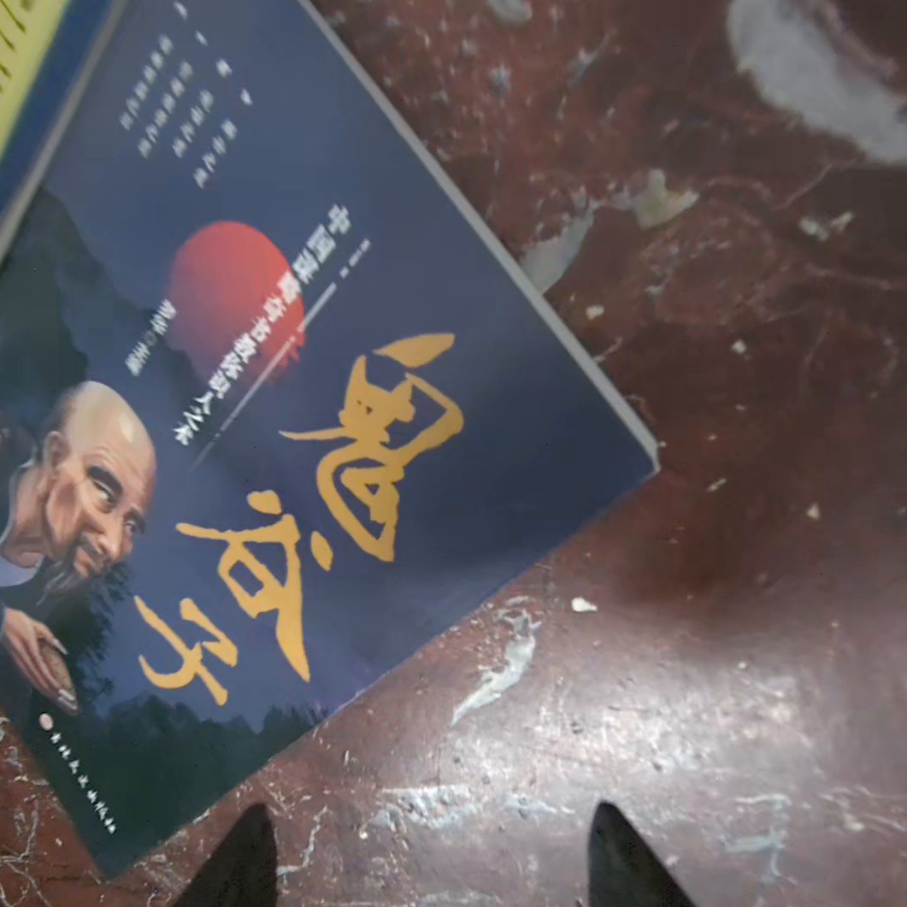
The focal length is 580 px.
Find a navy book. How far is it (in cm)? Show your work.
Position in the image: (273, 425)
Edge pixels: (34, 199), (389, 669)
Size in pixels = √((389 − 34)² + (669 − 199)²) = 589 px
Actual size ≈ 14.3 cm
Depth = focal length × actual size ÷ size in pixels = 580 × 14.3 ÷ 589 = 14.1 cm
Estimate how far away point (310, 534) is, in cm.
13.5
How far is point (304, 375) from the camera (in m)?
0.13
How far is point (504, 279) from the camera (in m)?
0.11
